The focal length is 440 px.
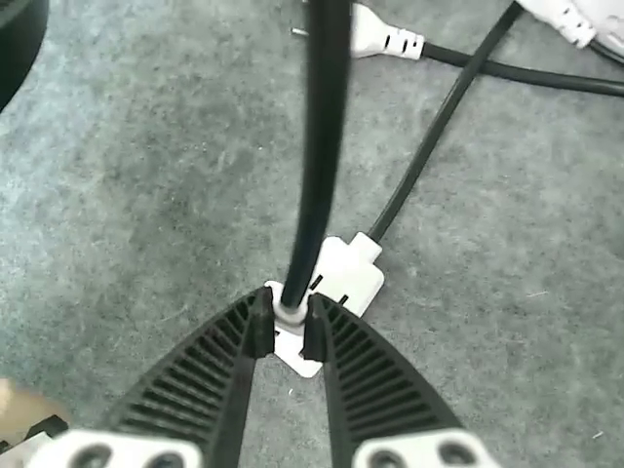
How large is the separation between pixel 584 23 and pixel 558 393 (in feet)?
0.450

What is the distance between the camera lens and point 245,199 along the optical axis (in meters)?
0.184

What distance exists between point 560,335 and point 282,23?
16.7 cm

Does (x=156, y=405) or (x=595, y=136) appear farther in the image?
(x=595, y=136)

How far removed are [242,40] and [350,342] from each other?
13.7 cm

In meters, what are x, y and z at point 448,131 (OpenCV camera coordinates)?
(0.055, -0.039, 0.174)

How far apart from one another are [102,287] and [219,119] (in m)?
0.087

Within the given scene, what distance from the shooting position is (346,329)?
113 millimetres

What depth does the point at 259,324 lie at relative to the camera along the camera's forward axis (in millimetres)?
117

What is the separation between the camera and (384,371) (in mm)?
97

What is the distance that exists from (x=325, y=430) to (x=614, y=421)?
0.112 metres

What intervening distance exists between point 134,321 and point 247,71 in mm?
116

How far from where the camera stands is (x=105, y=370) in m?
0.190

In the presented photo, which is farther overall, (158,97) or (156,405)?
(158,97)

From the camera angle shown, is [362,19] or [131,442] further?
[362,19]

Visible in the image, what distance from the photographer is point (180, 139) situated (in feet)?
0.616

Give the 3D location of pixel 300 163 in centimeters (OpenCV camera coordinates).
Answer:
(-0.3, -2.7, 18.1)

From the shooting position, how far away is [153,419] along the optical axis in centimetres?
8.2

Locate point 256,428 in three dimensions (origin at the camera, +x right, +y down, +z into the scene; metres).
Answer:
(-0.022, 0.085, 0.191)

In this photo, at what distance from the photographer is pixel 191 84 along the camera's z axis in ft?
0.617

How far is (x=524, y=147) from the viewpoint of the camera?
0.170 meters
